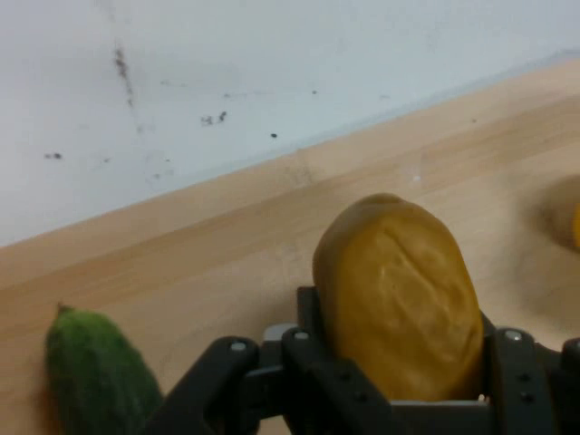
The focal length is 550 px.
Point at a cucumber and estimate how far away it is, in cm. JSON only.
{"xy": [103, 385], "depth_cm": 21.2}
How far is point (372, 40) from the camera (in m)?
0.323
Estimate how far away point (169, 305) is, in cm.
26.8
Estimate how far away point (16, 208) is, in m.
0.283
